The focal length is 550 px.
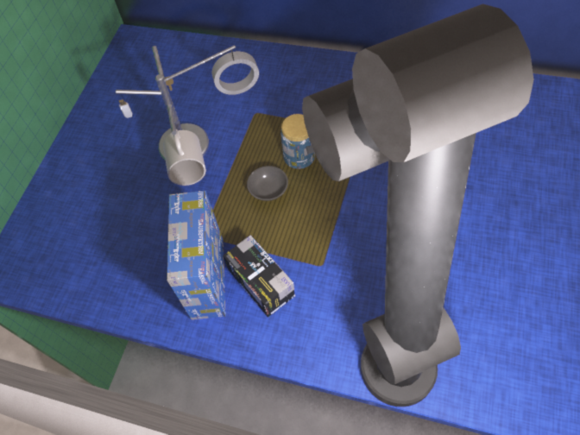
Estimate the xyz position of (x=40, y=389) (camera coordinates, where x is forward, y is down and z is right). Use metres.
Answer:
(0.466, 0.151, -0.219)

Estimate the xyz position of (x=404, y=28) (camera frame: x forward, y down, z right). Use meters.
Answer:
(1.318, -0.451, 0.272)

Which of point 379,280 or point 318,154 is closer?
point 318,154

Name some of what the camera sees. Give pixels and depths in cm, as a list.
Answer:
- jar (295, 142): 113.8 cm
- bowl (267, 183): 120.0 cm
- box (196, 255): 90.6 cm
- mug (183, 151): 110.9 cm

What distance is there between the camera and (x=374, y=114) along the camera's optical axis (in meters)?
0.476

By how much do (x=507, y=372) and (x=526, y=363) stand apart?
0.124 ft

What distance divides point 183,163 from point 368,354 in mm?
563

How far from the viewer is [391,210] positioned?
0.577 meters

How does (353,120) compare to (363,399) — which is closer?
(353,120)

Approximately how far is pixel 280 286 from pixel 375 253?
21.9 centimetres

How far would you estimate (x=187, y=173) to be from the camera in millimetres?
1173

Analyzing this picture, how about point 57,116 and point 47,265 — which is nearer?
point 47,265

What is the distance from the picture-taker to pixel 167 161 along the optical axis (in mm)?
1118

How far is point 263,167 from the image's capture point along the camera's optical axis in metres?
1.194

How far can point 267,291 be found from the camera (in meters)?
1.002

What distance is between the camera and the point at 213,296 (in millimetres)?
964

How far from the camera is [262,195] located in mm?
1185

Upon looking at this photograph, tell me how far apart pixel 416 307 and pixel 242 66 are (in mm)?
906
